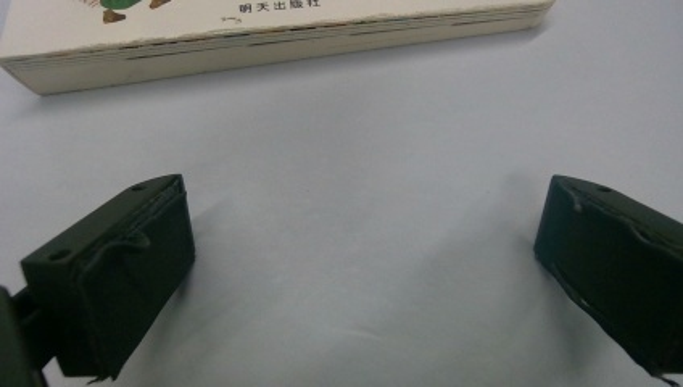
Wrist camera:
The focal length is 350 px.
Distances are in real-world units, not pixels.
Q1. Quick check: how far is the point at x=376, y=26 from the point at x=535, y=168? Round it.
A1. 7 cm.

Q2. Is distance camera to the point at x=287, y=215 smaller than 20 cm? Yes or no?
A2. Yes.

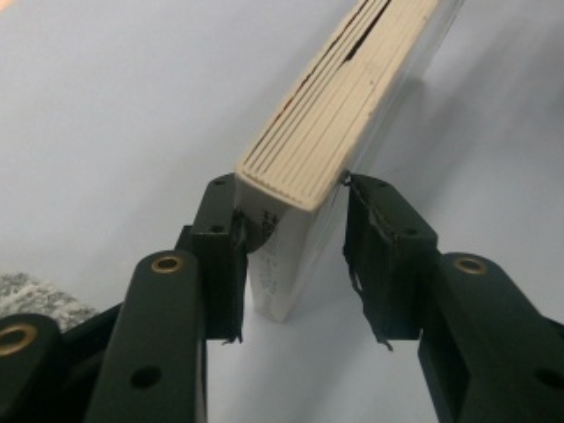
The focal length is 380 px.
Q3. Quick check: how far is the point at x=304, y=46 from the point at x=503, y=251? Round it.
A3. 17 cm.

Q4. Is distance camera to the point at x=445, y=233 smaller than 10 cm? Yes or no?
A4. No.

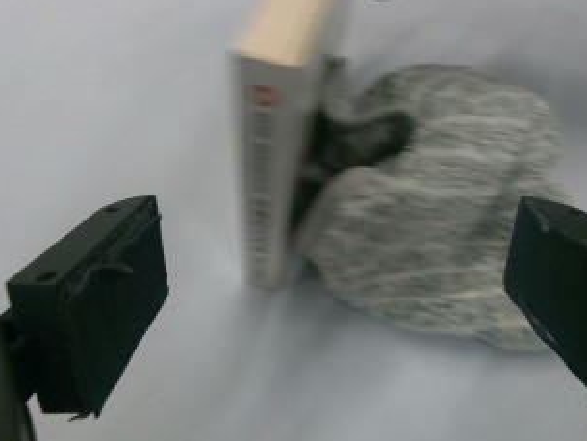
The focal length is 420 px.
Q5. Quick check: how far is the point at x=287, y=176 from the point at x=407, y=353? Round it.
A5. 11 cm.

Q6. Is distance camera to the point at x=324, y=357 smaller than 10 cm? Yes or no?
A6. No.

